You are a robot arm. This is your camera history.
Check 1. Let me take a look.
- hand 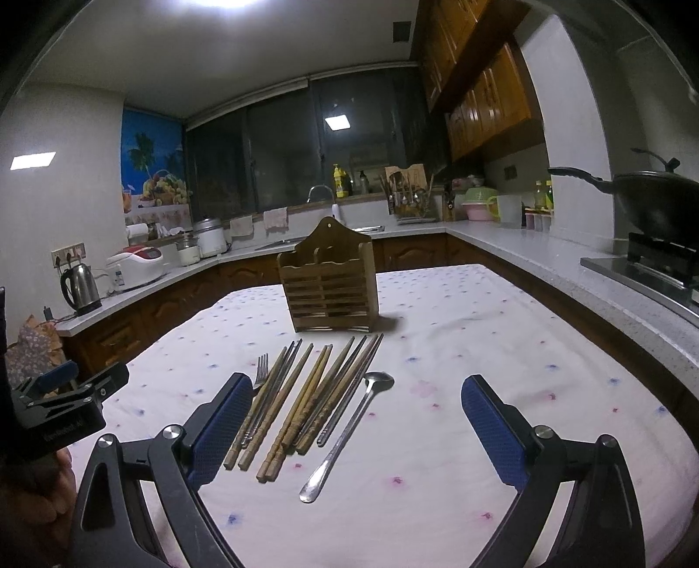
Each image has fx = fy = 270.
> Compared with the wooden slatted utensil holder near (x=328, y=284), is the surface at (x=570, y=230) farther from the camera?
yes
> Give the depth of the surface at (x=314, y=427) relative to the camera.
23.4 centimeters
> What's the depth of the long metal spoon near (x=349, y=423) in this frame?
23.7 centimeters
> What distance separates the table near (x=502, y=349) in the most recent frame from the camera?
30.4 centimeters
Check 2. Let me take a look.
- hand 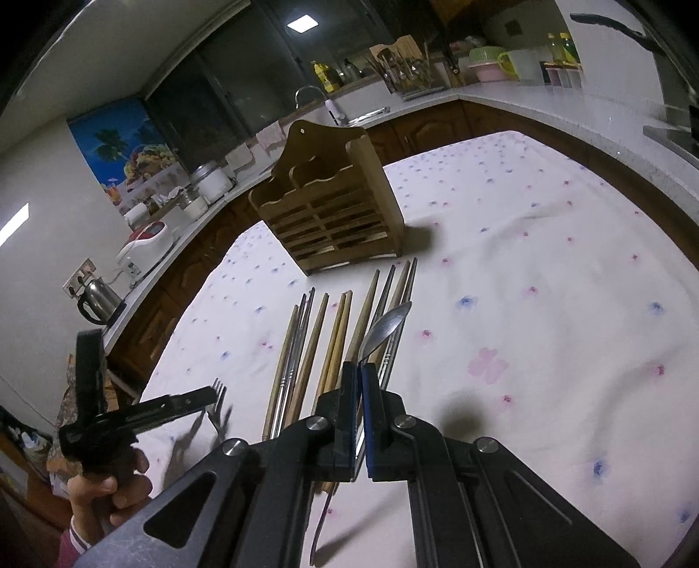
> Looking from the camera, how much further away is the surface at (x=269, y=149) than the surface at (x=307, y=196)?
142.5 centimeters
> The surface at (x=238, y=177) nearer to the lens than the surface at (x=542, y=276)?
no
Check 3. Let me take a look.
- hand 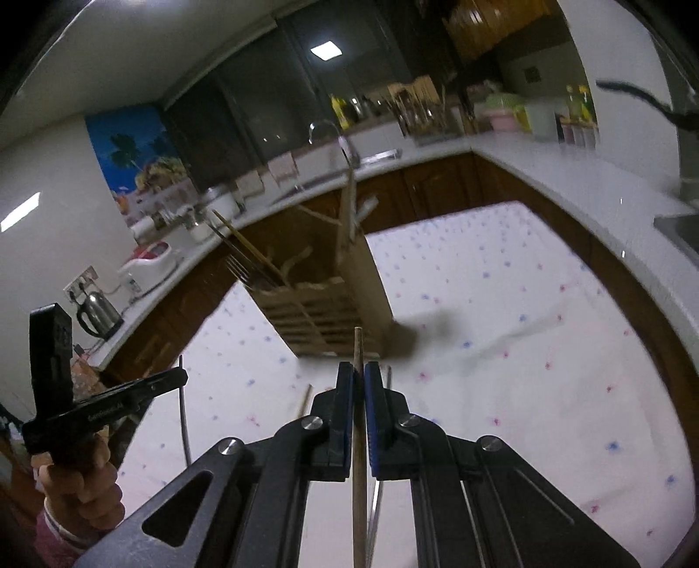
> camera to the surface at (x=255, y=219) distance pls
142.7 centimeters
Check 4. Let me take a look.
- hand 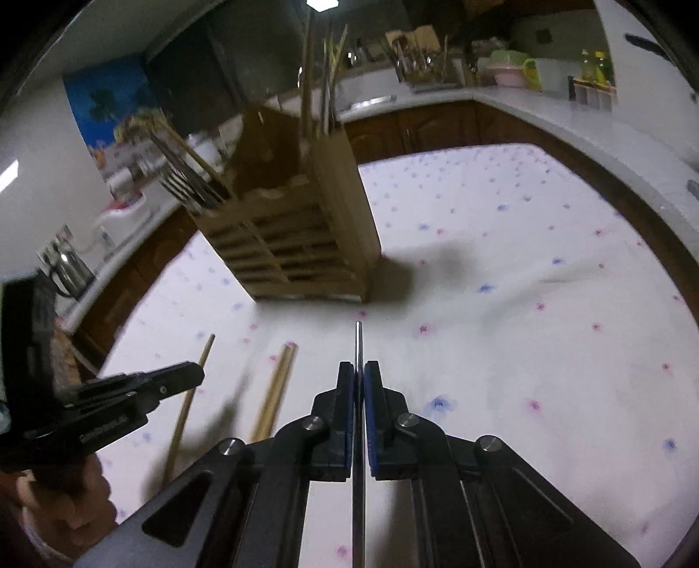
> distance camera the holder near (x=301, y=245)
20.6 centimeters
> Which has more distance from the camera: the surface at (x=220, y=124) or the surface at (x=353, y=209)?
the surface at (x=220, y=124)
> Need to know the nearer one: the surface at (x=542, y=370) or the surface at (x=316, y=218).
the surface at (x=542, y=370)
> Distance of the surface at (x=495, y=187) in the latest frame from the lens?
29.9 centimeters
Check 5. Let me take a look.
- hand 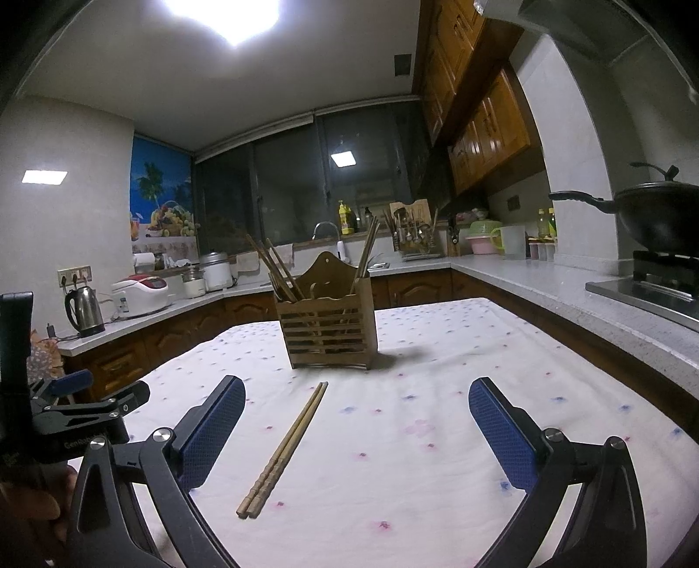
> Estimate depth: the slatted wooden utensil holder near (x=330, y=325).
41.0 centimeters
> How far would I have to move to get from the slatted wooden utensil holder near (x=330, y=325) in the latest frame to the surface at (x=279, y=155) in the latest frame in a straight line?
230.1 centimeters
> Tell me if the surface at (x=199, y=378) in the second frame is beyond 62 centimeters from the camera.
no
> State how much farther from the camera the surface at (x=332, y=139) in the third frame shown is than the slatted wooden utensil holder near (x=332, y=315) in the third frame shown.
128.7 centimeters
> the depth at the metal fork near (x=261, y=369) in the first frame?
35.2 centimeters
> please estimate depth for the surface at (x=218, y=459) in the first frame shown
7.0 centimeters
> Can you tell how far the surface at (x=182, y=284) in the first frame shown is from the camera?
127.1 centimeters
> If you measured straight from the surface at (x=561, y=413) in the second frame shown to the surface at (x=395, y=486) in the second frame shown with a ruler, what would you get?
11.4 centimeters
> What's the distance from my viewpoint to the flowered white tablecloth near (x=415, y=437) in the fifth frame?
22.9 centimeters
